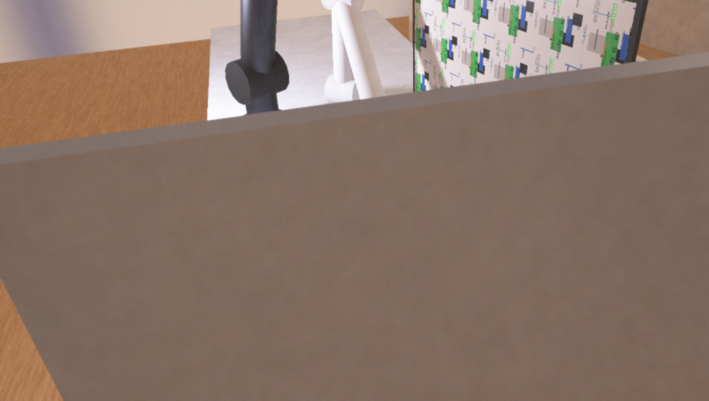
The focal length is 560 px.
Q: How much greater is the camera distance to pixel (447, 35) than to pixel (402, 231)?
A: That's about 72.2 centimeters.
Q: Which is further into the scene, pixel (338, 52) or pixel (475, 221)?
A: Pixel (338, 52).
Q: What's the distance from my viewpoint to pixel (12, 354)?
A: The depth is 188.9 centimeters.
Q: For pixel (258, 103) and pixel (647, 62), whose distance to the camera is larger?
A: The more distant is pixel (258, 103).
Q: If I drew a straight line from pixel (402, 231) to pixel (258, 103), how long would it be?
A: Around 103.9 centimeters.
